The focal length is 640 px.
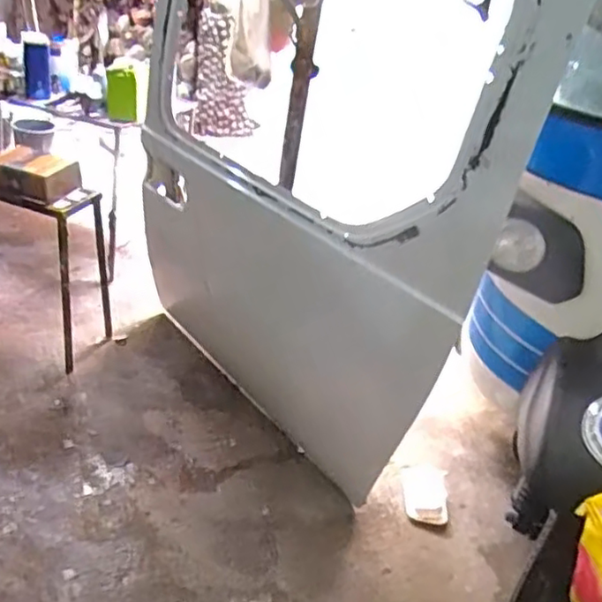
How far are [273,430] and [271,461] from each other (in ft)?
0.400

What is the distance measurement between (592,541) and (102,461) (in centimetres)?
122.9

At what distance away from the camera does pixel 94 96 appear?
2.370 meters

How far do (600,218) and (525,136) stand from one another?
0.383 m

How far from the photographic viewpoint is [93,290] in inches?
95.81

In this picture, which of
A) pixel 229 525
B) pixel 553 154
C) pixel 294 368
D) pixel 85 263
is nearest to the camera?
pixel 553 154

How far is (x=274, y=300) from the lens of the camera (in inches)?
80.36

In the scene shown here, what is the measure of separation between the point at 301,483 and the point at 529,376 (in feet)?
2.311

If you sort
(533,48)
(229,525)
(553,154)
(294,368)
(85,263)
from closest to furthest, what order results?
(533,48)
(553,154)
(229,525)
(294,368)
(85,263)

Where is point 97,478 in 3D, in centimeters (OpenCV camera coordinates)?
(-56.0, 48.8, 176.7)

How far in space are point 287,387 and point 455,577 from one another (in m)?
0.694

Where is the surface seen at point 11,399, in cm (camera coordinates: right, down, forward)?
(-87.9, 29.9, 192.1)

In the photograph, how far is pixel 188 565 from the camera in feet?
5.317

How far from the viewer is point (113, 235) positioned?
2.628m

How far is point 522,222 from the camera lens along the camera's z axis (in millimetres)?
1552

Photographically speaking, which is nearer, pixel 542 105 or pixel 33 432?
pixel 542 105

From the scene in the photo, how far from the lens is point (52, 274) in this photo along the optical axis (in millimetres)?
2556

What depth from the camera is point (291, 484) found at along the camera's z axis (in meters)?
1.899

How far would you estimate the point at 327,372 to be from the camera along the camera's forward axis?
186.0 centimetres

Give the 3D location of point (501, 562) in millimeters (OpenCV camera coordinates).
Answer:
(521, 681, 1774)

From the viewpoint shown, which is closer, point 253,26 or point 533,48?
point 533,48

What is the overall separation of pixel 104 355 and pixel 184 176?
705mm
